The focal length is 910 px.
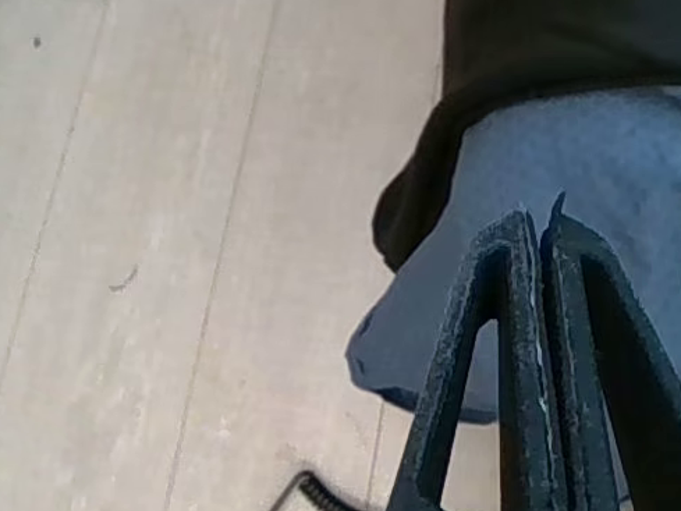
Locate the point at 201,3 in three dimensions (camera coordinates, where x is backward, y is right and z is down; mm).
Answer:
(-1123, -162, -301)

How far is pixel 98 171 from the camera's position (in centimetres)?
109.5

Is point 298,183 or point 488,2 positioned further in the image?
point 298,183

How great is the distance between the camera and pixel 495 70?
412 mm

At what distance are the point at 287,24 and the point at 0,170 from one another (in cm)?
37.7

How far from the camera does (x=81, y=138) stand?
111.0 centimetres

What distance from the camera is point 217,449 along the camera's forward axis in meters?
0.990

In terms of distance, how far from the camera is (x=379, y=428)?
962 mm

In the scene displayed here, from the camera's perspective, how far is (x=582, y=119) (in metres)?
0.383

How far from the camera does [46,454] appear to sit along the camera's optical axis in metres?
1.027

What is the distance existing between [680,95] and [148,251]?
0.784m

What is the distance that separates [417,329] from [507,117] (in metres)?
0.131

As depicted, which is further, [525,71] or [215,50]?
[215,50]

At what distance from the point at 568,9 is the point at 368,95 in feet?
2.215

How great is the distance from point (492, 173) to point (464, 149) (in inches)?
0.87

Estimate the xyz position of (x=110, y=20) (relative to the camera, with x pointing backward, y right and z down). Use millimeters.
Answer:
(-1141, -271, -282)

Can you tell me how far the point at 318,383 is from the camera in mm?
985

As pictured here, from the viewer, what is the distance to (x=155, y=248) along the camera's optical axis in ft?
3.474

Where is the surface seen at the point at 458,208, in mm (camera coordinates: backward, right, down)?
(-423, 56, -22)

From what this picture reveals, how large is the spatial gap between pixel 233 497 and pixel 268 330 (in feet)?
0.593
